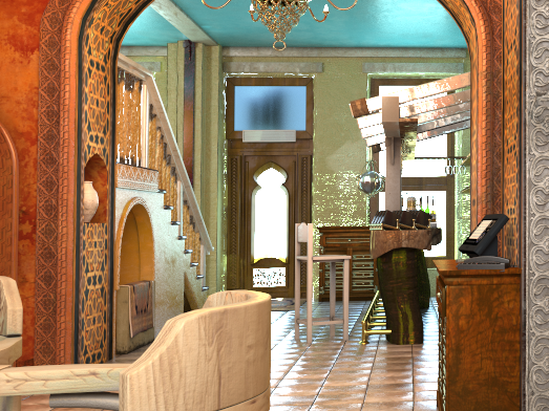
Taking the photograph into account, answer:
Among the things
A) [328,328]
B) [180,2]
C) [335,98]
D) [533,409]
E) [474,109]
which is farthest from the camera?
[335,98]

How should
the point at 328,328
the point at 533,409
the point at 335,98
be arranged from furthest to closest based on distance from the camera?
1. the point at 335,98
2. the point at 328,328
3. the point at 533,409

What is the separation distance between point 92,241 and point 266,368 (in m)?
7.55

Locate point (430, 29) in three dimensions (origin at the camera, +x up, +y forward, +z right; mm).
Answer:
(2842, 14289, 2446)

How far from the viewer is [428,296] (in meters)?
13.5

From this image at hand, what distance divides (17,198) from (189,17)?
6.15 m

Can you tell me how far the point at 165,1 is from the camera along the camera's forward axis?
512 inches

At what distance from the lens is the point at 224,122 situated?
1643 centimetres

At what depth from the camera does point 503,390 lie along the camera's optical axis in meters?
4.94

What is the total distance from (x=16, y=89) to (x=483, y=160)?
416cm

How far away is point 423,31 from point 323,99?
240cm

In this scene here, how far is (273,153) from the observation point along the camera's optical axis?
16380 millimetres

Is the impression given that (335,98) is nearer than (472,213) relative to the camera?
No

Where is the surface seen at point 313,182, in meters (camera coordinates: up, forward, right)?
(0.40, 16.14, 0.71)

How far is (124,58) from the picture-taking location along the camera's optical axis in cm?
997

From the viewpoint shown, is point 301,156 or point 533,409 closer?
point 533,409

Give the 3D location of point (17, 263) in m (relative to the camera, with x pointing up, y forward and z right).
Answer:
(-0.51, 8.62, -2.14)

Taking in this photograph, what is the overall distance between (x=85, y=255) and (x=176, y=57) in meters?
7.85

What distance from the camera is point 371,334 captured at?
10570mm

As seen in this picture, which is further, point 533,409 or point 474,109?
point 474,109

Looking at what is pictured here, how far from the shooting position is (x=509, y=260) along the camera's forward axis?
16.6 ft

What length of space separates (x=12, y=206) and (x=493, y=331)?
5.05 m

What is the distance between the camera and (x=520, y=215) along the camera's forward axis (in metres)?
4.96
